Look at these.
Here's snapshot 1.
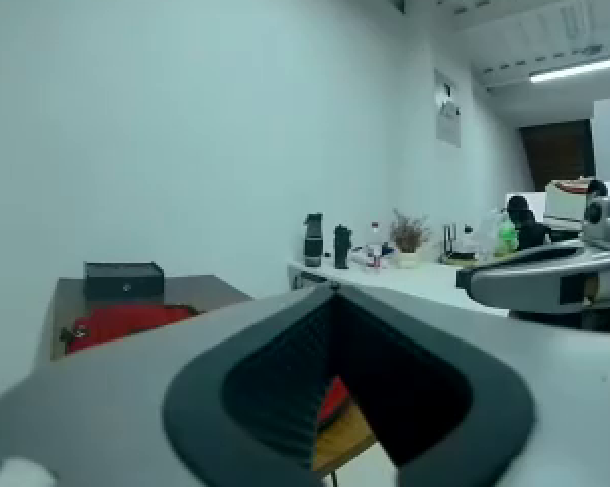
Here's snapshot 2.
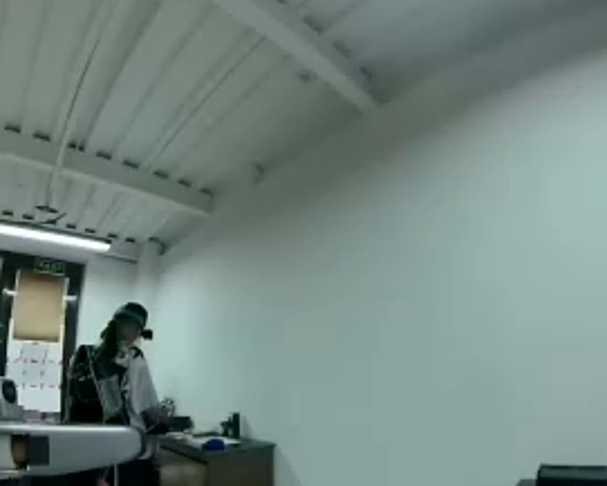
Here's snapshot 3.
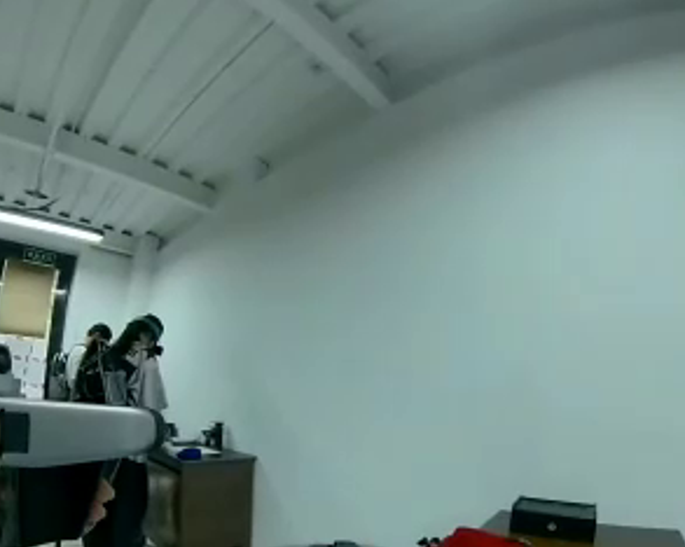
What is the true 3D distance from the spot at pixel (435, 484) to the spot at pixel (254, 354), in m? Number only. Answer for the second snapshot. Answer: 1.43
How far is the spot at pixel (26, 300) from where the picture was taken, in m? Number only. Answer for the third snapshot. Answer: 3.25
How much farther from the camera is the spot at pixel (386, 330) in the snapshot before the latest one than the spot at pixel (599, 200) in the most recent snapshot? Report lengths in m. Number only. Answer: 0.41
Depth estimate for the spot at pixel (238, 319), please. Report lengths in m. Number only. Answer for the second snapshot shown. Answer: 2.43
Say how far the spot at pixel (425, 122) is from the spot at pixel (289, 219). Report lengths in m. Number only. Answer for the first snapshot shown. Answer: 1.26
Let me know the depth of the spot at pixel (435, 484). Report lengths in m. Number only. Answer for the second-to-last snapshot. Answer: 1.09
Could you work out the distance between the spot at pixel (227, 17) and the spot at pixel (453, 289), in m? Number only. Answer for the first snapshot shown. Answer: 1.48
